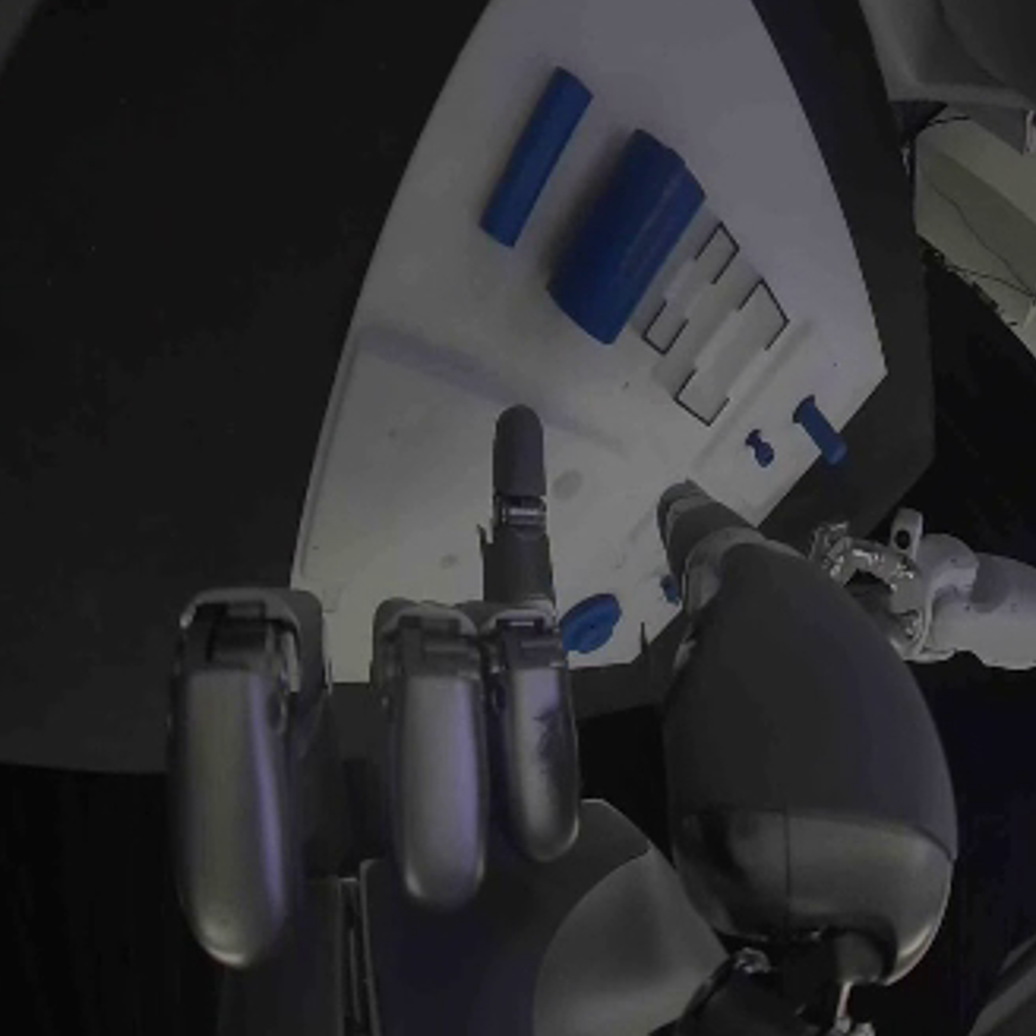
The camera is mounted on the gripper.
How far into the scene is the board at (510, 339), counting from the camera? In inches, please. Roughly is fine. approximately 7 in
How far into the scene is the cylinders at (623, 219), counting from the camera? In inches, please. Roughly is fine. approximately 5 in
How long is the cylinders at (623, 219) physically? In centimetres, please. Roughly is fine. approximately 6 cm
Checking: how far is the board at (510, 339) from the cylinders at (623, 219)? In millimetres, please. approximately 65 mm
